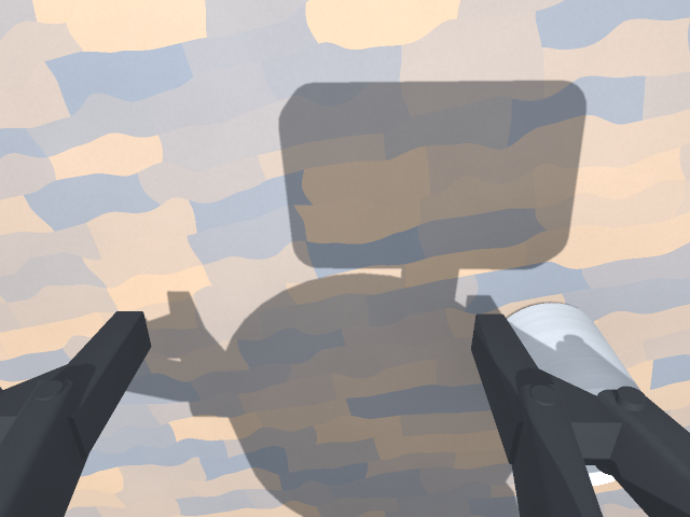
what's the real distance the surface at <107, 198> to the surface at <136, 29>
Measure in mm. Just the number.
43
Guess how far the surface at <171, 192> is from the lens. Measure in mm. Just the number.
127
What's the z-distance of the surface at <469, 243> from the camera (mm)? Just the number.
130
Range to the surface at <136, 29> (mm)? Just the number.
110
Work out how far the surface at <577, 267> is from the camera's viewpoint. Measure in mm. Just the number.
132
Which one is closer to the lens, the surface at <613, 486> or the surface at <107, 198>, in this image?
surface at <107, 198>
How far does the surface at <250, 366> lie from the point of view of this shot (mm)? Just the number.
153
